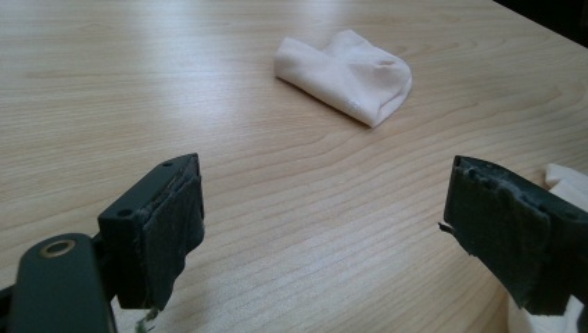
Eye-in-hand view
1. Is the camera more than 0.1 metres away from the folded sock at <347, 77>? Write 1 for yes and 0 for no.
1
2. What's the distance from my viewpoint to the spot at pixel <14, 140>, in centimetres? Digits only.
13.9
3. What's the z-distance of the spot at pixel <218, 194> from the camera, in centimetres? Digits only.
14.2
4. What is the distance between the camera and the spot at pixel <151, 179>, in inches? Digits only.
3.0
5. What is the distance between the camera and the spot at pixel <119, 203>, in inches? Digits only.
2.6
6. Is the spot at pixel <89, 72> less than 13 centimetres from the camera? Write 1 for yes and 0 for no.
0
